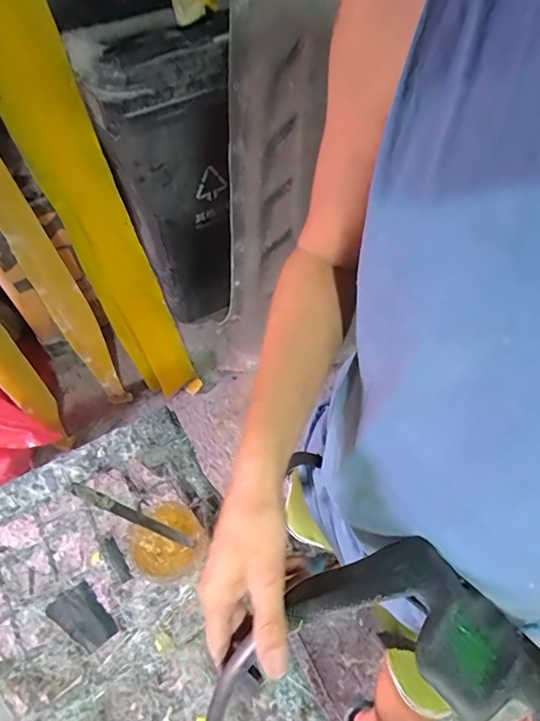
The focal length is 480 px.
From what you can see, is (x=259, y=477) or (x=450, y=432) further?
(x=259, y=477)

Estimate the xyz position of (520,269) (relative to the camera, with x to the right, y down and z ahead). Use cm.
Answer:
(11.6, -4.2, 22.2)

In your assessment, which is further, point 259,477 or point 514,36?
point 259,477

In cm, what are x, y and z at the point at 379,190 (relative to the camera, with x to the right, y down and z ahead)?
(6.2, -9.6, 26.9)

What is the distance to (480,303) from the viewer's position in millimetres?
243

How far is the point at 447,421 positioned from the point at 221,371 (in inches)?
50.47

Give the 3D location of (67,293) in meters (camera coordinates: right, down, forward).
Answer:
(-0.543, -0.179, 1.281)

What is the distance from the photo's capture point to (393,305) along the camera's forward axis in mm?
294

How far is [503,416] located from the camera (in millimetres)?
266

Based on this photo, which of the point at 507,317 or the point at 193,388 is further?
the point at 193,388

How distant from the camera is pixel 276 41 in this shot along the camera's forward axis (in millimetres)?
901

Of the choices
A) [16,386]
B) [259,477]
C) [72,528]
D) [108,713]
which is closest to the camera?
[259,477]

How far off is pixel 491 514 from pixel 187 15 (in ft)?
3.142

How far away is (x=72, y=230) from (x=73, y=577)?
96.9 centimetres

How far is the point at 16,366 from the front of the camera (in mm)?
1269

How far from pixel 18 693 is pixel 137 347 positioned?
1.047 metres

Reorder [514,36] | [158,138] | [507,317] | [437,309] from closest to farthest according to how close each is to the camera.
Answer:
[514,36] < [507,317] < [437,309] < [158,138]

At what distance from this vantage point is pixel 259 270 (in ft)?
4.199

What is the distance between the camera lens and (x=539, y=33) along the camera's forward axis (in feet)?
0.635

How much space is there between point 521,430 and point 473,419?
2.6 centimetres

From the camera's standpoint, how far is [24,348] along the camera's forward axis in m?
1.441

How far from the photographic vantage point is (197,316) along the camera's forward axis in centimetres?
157.3

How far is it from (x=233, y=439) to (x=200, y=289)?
471 mm
